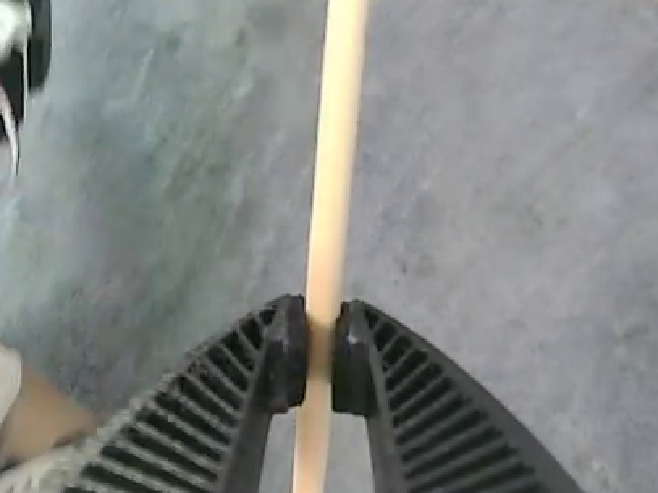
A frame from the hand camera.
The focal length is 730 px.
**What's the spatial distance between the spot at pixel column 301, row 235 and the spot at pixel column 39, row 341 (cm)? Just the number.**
12

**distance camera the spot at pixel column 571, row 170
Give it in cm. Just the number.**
31

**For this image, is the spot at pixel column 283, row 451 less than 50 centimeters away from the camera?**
yes

